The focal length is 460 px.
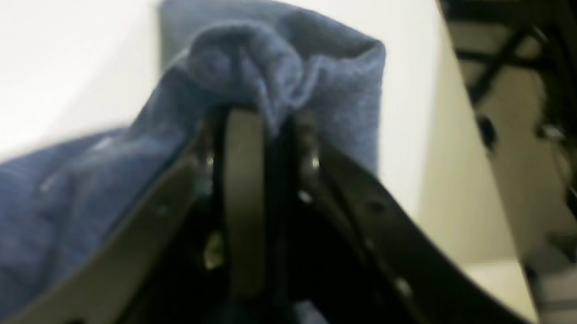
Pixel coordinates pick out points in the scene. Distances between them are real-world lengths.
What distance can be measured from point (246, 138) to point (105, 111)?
111mm

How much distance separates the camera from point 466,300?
0.063 m

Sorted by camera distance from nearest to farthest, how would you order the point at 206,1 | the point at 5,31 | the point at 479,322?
the point at 479,322, the point at 5,31, the point at 206,1

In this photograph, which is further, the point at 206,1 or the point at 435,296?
the point at 206,1

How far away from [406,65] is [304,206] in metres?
0.289

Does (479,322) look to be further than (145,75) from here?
No

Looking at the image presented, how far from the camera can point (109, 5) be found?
0.203 m

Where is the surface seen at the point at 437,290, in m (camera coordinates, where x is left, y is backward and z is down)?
(-0.021, -0.064, 0.018)

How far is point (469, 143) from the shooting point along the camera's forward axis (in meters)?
0.384

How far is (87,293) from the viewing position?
6.3 centimetres

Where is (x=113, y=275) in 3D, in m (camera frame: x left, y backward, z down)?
(0.025, -0.067, 0.016)

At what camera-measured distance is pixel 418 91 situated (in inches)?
13.94

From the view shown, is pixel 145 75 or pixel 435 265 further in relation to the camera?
pixel 145 75

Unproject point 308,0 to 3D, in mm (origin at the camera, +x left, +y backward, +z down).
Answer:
(-13, -295, -103)

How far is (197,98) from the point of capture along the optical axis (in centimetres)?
11.8

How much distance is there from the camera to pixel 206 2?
24.0 cm

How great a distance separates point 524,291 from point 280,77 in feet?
1.176

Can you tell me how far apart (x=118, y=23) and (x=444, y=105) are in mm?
265

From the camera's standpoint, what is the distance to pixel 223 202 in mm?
95

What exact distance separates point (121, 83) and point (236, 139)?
11.8 cm

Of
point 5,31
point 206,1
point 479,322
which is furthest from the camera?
point 206,1

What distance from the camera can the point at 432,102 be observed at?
14.33 inches
